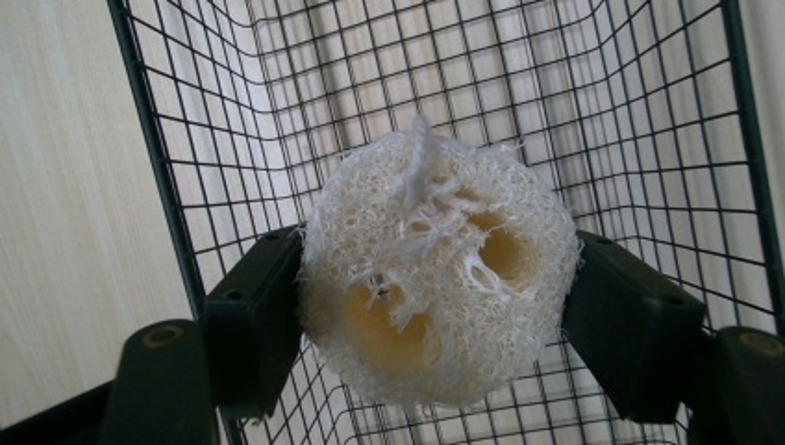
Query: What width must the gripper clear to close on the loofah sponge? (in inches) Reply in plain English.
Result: The breadth of the loofah sponge is about 2.0in.
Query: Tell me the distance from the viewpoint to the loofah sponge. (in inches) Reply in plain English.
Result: By my estimate, the loofah sponge is 2.7in from the camera.
